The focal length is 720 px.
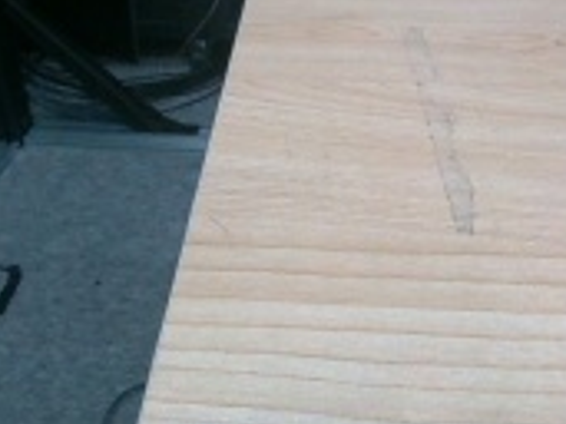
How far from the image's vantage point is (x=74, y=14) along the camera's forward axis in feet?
4.215

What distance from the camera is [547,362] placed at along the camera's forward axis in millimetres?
172

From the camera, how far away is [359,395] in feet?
0.537

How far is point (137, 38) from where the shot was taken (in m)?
1.312

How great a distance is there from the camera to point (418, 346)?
0.175 meters

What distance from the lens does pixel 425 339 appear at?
177 millimetres

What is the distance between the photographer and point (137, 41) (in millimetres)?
1314

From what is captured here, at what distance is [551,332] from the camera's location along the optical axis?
0.588 ft

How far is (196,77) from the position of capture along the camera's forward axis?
4.315 feet

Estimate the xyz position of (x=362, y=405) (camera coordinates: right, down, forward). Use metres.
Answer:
(0.017, 0.042, 0.162)
